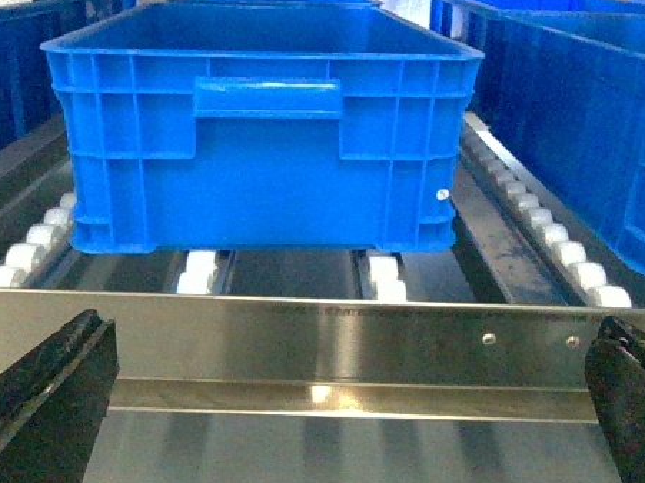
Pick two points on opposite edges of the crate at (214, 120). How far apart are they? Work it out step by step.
True span ≈ 29.3 cm
Edge pixels: (65, 122), (463, 119)
Apparent span = sqrt((463 - 65)^2 + (122 - 119)^2) = 398 px
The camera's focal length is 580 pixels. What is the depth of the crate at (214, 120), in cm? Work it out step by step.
Distance from the camera = focal length * true span / apparent span = 580 * 29.3 / 398 = 42.7 cm
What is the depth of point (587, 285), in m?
0.460
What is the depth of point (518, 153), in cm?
71.7
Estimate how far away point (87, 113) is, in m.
0.414
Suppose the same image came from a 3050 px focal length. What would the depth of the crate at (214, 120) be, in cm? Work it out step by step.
Distance from the camera = focal length * true span / apparent span = 3050 * 29.3 / 398 = 224.5 cm
